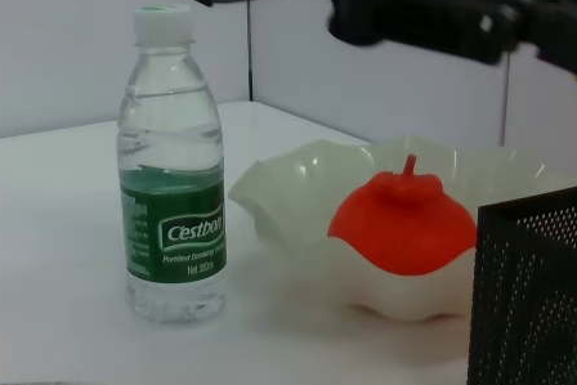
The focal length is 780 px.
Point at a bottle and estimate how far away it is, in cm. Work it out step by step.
Location: (173, 180)
Endpoints: (165, 6), (175, 323)
Apparent size = √((175 - 165)² + (323 - 6)²) = 317 px
True size ≈ 17.6 cm
Depth = focal length · true size / apparent size = 780 · 17.6 / 317 = 43.3 cm
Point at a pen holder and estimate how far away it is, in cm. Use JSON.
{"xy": [531, 334], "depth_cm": 28.7}
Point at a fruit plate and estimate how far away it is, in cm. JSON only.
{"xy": [305, 204], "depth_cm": 55.0}
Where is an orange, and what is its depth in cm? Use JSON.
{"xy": [405, 223], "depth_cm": 44.0}
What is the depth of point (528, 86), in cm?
58.5
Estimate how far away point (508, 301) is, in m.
0.29
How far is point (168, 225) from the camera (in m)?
0.42
